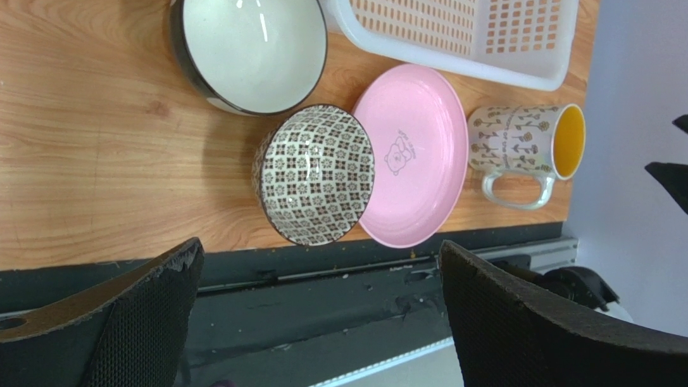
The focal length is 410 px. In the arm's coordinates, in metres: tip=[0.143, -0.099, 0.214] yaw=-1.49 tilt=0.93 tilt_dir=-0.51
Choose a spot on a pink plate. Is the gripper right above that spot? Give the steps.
Pink plate: at (407, 112)
Going straight down, the gripper lands at: (158, 184)
Error right in the image ~ 0.275 m
Error up in the image ~ 0.065 m
Image right, in the arm's axes = (cos(yaw), sin(yaw)) = (cos(-1.49), sin(-1.49)) = (0.081, -0.997)
Image up, in the arm's axes = (-sin(yaw), cos(yaw)) = (0.997, 0.081)
Move = error right * image right + error up * image up = 0.275 * (0.081, -0.997) + 0.065 * (0.997, 0.081) = (0.087, -0.269) m
New position = tip + move = (0.143, -0.099) + (0.087, -0.269) = (0.230, -0.368) m
Distance to move = sqrt(0.087**2 + (-0.269)**2) = 0.283 m
Lined up (within 0.02 m)? 0.283 >= 0.02, so no
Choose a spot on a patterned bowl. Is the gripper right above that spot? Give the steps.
Patterned bowl: at (312, 167)
Going straight down, the gripper lands at: (158, 184)
Error right in the image ~ 0.105 m
Error up in the image ~ 0.013 m
Image right, in the arm's axes = (cos(yaw), sin(yaw)) = (cos(-1.49), sin(-1.49)) = (0.081, -0.997)
Image up, in the arm's axes = (-sin(yaw), cos(yaw)) = (0.997, 0.081)
Move = error right * image right + error up * image up = 0.105 * (0.081, -0.997) + 0.013 * (0.997, 0.081) = (0.021, -0.104) m
New position = tip + move = (0.143, -0.099) + (0.021, -0.104) = (0.164, -0.203) m
Distance to move = sqrt(0.021**2 + (-0.104)**2) = 0.106 m
Lined up (within 0.02 m)? 0.106 >= 0.02, so no
